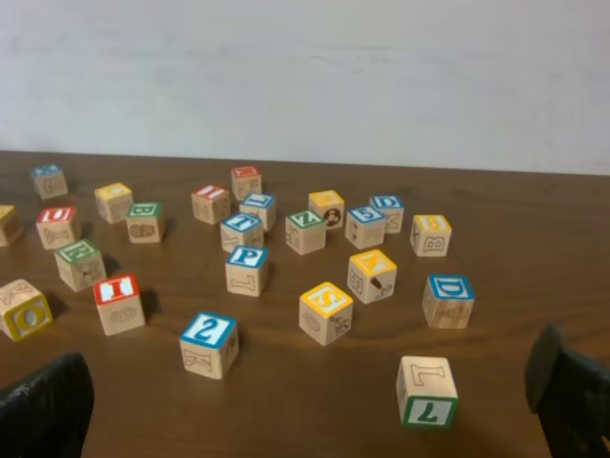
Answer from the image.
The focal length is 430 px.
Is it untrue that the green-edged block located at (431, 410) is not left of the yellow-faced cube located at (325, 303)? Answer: no
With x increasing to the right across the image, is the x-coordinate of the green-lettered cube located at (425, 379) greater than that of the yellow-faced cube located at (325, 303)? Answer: yes
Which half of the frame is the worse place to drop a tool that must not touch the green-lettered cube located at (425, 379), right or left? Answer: right
